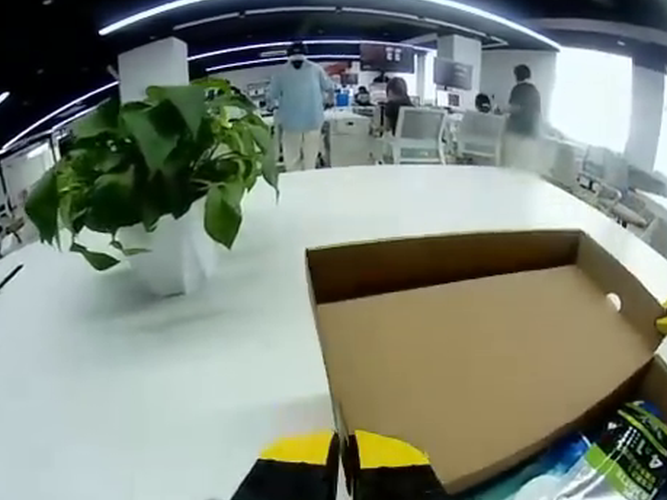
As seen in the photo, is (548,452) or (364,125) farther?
(364,125)

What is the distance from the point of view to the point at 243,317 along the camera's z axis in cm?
36.0

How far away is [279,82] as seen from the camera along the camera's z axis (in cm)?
232.6

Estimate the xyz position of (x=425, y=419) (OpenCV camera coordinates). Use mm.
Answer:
(48, 88, 139)

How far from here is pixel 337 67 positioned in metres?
5.472

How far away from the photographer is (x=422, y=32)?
4.865 metres

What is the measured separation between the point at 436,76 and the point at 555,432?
3669 millimetres

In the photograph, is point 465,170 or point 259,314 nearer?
point 259,314

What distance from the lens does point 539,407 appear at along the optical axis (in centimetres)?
13.5

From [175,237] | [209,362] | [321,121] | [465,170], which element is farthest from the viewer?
[321,121]

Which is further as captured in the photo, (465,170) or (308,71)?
(308,71)

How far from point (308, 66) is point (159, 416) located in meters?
2.670

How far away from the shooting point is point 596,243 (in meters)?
0.226

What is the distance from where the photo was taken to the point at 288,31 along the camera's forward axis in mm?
4914

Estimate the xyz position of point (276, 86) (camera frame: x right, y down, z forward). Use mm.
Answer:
(-493, -1428, 2353)

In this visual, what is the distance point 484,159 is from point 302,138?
1904 millimetres

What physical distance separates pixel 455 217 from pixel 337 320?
499mm

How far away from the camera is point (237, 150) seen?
0.375m

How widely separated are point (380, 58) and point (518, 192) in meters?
2.593

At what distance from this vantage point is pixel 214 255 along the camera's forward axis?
18.63 inches

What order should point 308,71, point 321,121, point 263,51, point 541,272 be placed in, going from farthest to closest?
point 263,51, point 321,121, point 308,71, point 541,272

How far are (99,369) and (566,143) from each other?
500.0cm

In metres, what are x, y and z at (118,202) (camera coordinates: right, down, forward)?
(-0.229, -0.059, 0.267)
